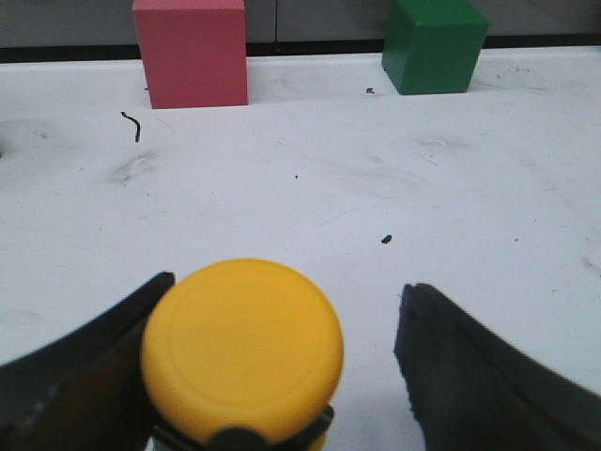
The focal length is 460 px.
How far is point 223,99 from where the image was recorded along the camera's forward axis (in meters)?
0.288

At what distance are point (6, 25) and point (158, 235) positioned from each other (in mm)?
216

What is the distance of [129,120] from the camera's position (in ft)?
0.903

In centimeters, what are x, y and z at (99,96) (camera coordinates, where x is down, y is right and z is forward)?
(-6.8, -12.8, 29.3)

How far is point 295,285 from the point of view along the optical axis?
0.312ft

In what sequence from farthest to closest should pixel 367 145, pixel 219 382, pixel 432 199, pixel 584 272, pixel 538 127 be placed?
pixel 538 127, pixel 367 145, pixel 432 199, pixel 584 272, pixel 219 382

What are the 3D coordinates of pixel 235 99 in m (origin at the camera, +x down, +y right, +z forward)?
(-0.066, -0.042, 0.290)

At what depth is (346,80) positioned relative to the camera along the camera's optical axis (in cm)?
32.5

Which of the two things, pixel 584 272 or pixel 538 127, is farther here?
pixel 538 127

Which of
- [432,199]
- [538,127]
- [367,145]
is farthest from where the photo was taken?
[538,127]

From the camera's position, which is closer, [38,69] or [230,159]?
[230,159]

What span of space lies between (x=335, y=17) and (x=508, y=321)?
0.248 m

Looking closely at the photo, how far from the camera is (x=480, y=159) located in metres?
0.264

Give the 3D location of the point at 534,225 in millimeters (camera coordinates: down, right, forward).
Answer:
(10, 113, 225)

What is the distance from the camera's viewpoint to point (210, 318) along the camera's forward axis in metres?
0.087

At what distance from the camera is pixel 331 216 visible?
0.730 ft

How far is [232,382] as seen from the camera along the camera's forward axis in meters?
0.079

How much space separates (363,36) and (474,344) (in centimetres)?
31.2

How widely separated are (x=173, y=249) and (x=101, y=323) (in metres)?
0.119

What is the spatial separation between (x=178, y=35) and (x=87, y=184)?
3.78 inches

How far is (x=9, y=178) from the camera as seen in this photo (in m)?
0.232

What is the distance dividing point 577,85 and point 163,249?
0.314 m

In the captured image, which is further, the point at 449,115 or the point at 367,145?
the point at 449,115
